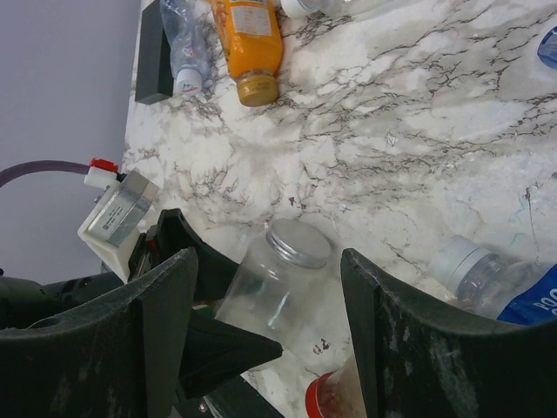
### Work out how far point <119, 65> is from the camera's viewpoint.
70.6 cm

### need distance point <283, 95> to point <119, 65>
52.4 cm

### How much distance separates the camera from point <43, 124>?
64.2 cm

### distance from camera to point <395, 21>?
26.3 cm

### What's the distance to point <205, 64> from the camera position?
44.9 cm

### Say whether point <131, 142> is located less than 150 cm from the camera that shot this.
Yes

